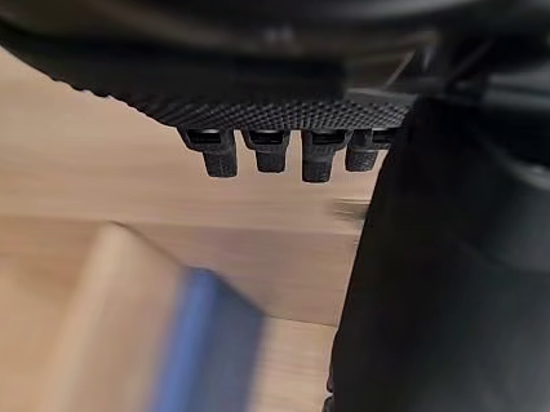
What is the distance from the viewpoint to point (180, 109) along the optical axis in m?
0.077

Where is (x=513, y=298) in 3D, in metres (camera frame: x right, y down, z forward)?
(0.028, 0.011, 0.044)

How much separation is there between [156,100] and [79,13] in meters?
0.021

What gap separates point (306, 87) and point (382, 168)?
0.017 m

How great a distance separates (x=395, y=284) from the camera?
53 millimetres

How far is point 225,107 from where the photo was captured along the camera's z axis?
0.243ft

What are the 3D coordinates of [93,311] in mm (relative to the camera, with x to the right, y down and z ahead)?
(-168, 99, 360)

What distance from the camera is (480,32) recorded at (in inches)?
1.78

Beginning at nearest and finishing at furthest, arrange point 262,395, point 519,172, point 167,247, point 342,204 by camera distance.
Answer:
point 519,172 → point 342,204 → point 167,247 → point 262,395

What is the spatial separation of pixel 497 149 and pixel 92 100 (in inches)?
10.23

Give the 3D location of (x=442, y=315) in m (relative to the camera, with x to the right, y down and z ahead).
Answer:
(0.022, 0.014, 0.048)

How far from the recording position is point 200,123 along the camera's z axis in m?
0.085

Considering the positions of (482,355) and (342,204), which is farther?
(342,204)

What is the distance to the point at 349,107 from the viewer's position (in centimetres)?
7.0

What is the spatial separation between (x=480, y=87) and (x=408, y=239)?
20 mm

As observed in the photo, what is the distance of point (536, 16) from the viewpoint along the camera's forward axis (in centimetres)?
4.3

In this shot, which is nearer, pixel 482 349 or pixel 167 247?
pixel 482 349

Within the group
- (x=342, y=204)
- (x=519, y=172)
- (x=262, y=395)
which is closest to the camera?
(x=519, y=172)

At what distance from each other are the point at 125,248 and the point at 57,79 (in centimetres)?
35.5

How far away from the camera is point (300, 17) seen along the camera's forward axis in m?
0.046

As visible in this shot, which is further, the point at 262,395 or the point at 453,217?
the point at 262,395

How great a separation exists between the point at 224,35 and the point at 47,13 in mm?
22

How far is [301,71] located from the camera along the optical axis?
0.052m
